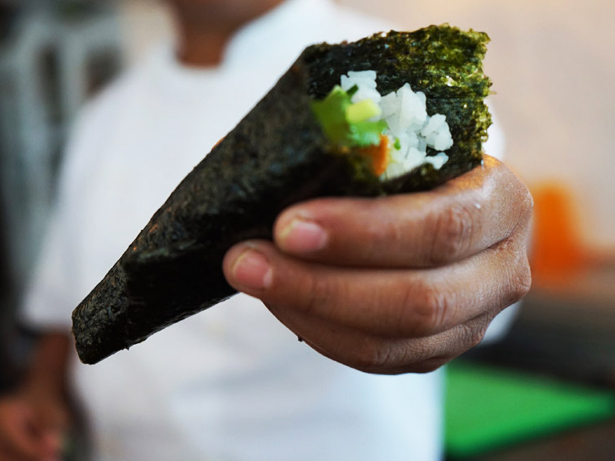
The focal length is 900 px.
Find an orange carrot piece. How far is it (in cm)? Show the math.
Position in the image: (378, 155)
Edges: (376, 175), (380, 134)
Size in the image = sqrt((380 - 376)^2 + (175 - 134)^2) = 41 px
True size: about 1.1 cm
Depth = focal length * true size / size in the image = 900 * 1.1 / 41 = 24.1 cm
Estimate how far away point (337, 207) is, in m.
0.23
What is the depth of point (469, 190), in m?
0.26
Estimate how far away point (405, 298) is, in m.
0.25
